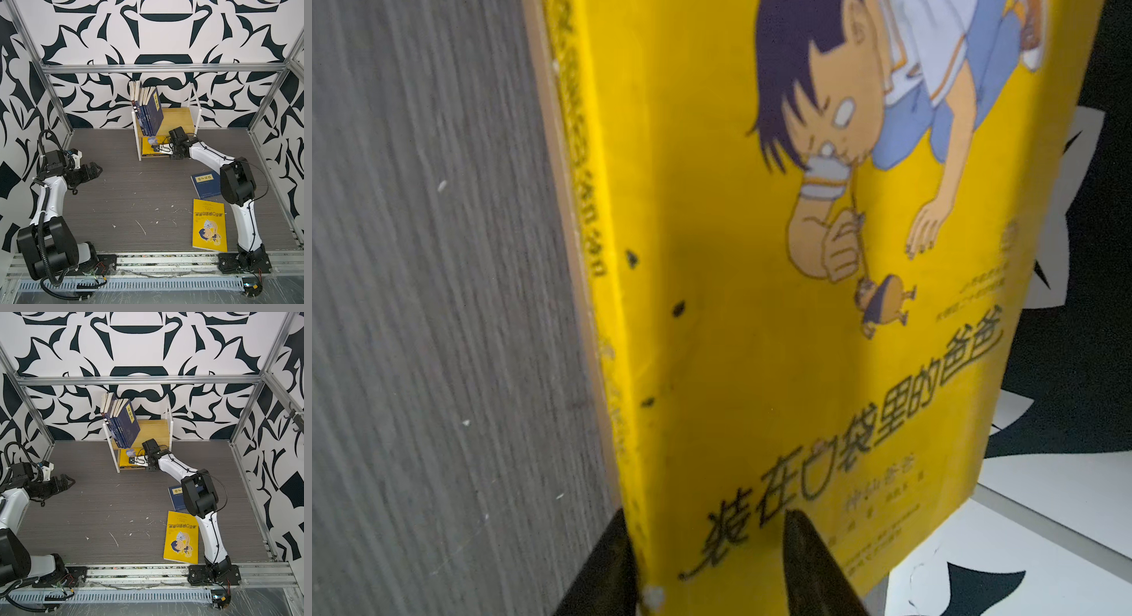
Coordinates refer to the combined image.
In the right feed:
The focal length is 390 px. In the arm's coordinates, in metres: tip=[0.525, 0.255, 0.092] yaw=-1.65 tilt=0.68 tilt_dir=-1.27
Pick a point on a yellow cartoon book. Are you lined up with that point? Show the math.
Yellow cartoon book: pixel (730, 258)
Where the gripper would land if lowered straight down: (715, 530)
Gap right in the picture ≈ -0.004 m
Gap up in the picture ≈ 0.063 m
Picture right, in the arm's axes = (cos(yaw), sin(yaw)) = (cos(-1.65), sin(-1.65)) = (-0.079, -0.997)
Picture up, in the arm's axes = (-sin(yaw), cos(yaw)) = (0.997, -0.079)
Move = gap right × picture right + gap up × picture up = -0.004 × (-0.079, -0.997) + 0.063 × (0.997, -0.079) = (0.063, -0.001) m
Goal = tip + move = (0.525, 0.255) + (0.063, -0.001) = (0.588, 0.254) m
Distance to move = √(0.063² + (-0.001)²) = 0.063 m
Lined up (within 0.02 m)? 0.063 ≥ 0.02, so no
